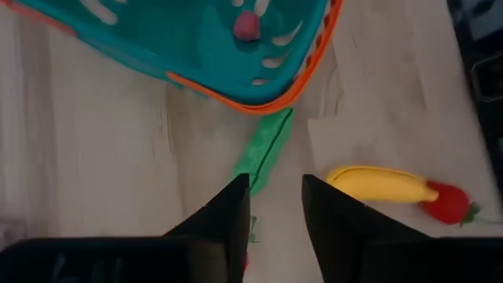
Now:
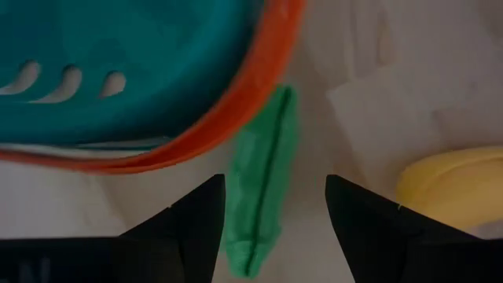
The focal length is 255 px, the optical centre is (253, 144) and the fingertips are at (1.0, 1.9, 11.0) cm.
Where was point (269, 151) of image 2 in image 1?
[276, 134]
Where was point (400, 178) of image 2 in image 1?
[332, 169]
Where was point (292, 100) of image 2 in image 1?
[292, 114]
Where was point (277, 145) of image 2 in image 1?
[280, 133]
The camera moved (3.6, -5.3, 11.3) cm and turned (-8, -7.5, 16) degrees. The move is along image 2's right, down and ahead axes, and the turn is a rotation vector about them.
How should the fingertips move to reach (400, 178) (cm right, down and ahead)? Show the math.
Match in image 1: (332, 169)
Lens distortion: small
Corrected for the turn = (332, 169) rotated by (8, 7.5, -16) degrees = (369, 105)
Parallax in y = 105 − 178 = -73 px
Pixels from centre = 105 − 144 = -39 px
Depth = (focal length × move down − pixels from centre × move ahead) ÷ parallax = (255 × (-5.3) − (-39) × 11.3) ÷ (-73) = (-1351.5 − (-440.7)) ÷ (-73) = -910.8 ÷ (-73) = 12.5 cm
Right of the camera = (x − centre x) × depth ÷ focal length = (400 − 253) × 12.5 ÷ 255 = 7.2 cm
Down from the camera = (y − centre y) × depth ÷ focal length = (178 − 144) × 12.5 ÷ 255 = 1.7 cm
Offset = (right, down, depth) − fingertips = (7.2, 1.7, 12.5) − (1.0, 1.9, 11.0) = (6.2, -0.2, 1.5) cm
Would the fingertips close on that exact spot? no
